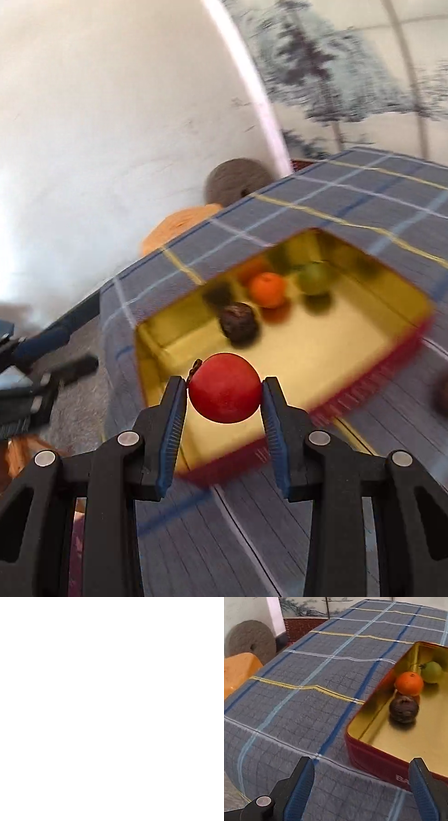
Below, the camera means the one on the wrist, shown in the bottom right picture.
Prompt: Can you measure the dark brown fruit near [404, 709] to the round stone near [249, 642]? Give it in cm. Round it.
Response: 154 cm

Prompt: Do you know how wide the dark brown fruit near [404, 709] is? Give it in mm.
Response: 38 mm

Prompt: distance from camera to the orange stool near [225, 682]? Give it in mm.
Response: 672 mm

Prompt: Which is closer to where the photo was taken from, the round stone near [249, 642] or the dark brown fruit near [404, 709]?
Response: the dark brown fruit

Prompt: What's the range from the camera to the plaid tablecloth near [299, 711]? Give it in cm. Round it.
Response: 29 cm

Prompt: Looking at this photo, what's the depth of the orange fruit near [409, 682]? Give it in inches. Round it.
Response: 11 in

